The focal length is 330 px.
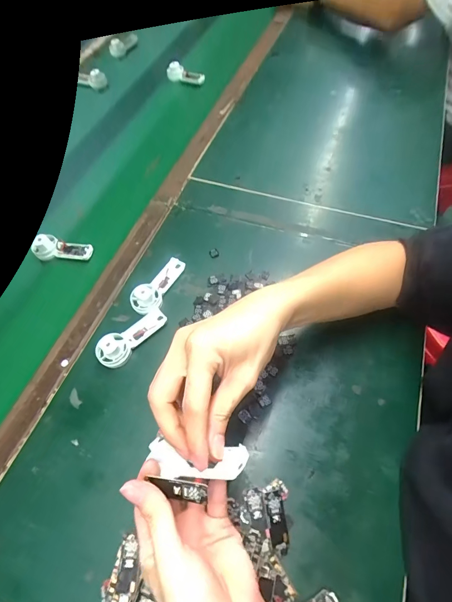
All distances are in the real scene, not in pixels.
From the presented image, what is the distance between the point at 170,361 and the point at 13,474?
256 millimetres

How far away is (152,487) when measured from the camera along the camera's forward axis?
0.236 metres

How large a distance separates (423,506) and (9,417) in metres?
0.433

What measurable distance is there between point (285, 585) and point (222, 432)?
170 mm

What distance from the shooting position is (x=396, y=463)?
1.097 feet

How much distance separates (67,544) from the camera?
0.317 meters

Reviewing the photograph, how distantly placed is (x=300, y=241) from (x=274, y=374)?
0.691ft

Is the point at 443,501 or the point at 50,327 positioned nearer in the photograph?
the point at 443,501

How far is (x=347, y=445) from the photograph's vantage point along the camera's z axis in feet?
1.143

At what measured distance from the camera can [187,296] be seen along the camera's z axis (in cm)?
45.1

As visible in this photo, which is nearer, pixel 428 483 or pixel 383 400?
pixel 428 483

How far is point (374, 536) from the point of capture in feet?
1.015

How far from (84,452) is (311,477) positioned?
0.794 feet

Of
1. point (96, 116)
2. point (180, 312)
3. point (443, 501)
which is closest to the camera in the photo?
point (443, 501)

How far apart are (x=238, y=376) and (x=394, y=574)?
238 millimetres

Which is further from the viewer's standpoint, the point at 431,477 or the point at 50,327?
the point at 50,327

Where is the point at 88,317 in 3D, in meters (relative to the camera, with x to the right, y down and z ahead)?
(-0.184, 0.023, 0.441)

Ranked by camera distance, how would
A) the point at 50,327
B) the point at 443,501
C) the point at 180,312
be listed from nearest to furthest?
the point at 443,501 → the point at 180,312 → the point at 50,327

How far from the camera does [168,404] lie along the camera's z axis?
23.7 cm

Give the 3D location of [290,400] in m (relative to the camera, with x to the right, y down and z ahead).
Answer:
(0.073, 0.114, 0.376)

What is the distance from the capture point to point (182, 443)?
23.6cm

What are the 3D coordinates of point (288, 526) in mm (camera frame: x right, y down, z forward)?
(59, 216, 315)

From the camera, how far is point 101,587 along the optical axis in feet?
0.979
